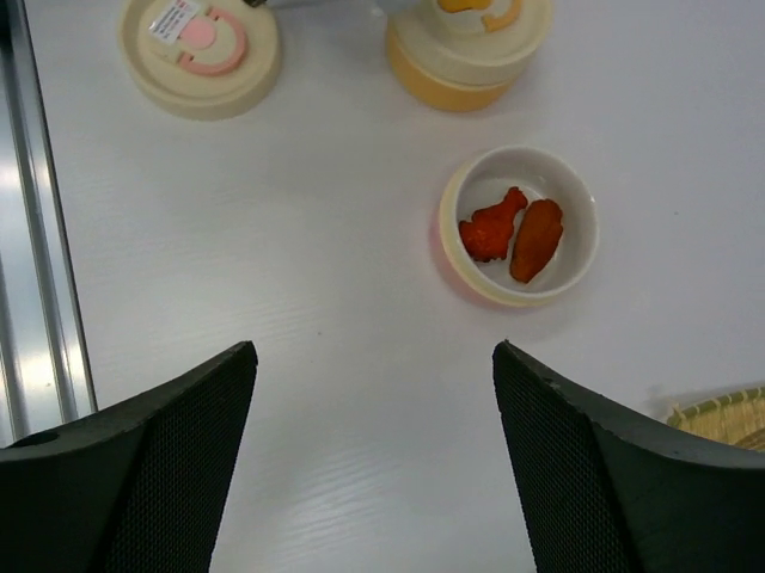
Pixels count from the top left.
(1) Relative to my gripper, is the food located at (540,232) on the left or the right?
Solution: right
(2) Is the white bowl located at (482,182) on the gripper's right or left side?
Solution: right
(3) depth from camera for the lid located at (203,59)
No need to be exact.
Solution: roughly 14 inches
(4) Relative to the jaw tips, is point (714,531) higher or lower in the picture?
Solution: lower
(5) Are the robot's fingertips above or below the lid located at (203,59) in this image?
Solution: below
